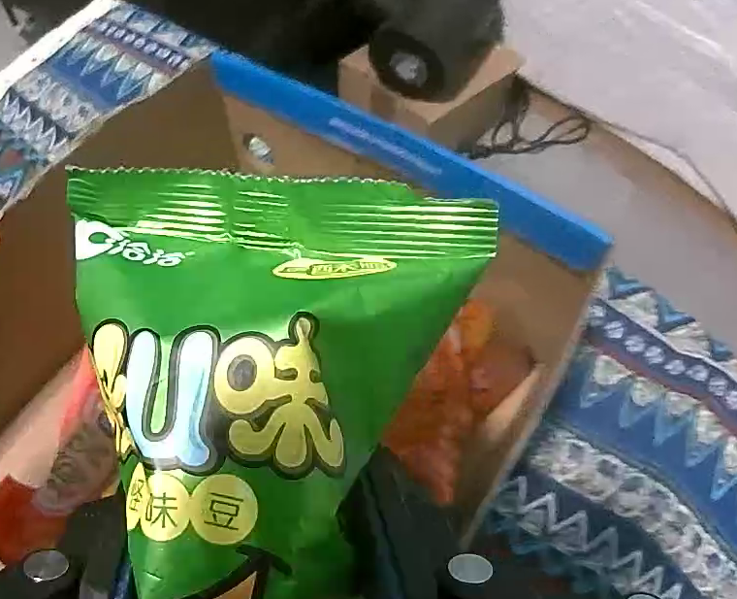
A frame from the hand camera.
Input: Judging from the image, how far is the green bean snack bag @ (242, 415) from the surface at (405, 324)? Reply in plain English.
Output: Approximately 2.8 cm.
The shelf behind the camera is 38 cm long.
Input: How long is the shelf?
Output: 38 cm
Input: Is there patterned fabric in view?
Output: Yes, there is fabric with a blue and white pattern.
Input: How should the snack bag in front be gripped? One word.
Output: Gently
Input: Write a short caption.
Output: A shiny green snack bag is held up in front of an open cardboard box.
